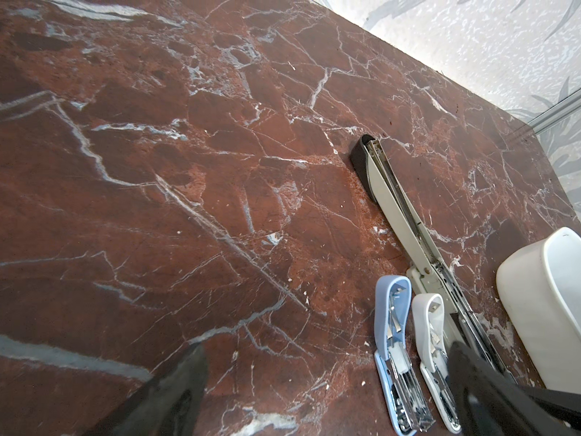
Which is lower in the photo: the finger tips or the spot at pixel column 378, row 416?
In the photo, the spot at pixel column 378, row 416 appears lower than the finger tips.
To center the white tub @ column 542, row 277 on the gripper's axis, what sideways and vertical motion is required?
It's 23.0 centimetres right and 8.1 centimetres down in the gripper's frame.
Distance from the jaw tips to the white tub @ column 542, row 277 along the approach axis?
Roughly 14.0 centimetres.
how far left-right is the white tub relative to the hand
That's 23.0 centimetres right.
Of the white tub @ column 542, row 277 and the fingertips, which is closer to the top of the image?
The white tub @ column 542, row 277 is closer to the top edge than the fingertips.
